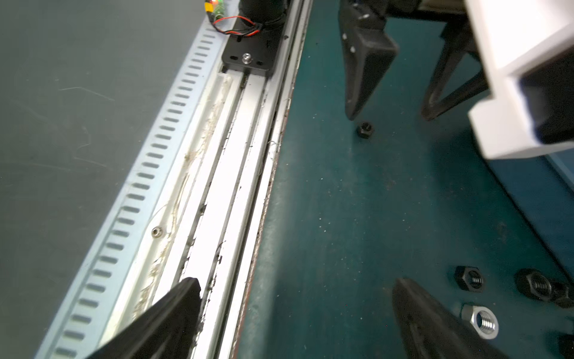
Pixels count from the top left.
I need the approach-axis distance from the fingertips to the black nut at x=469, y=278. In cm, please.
7.5 cm
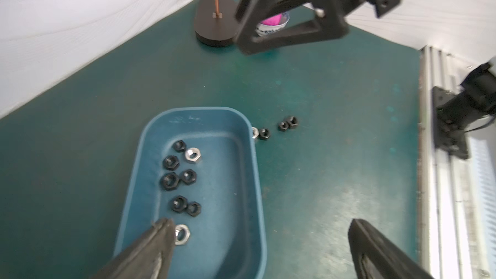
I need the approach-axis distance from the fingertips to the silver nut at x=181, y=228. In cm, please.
10.9 cm
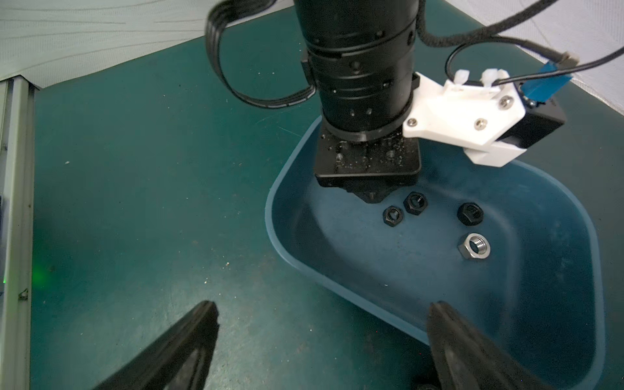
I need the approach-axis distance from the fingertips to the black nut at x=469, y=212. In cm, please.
14.3 cm
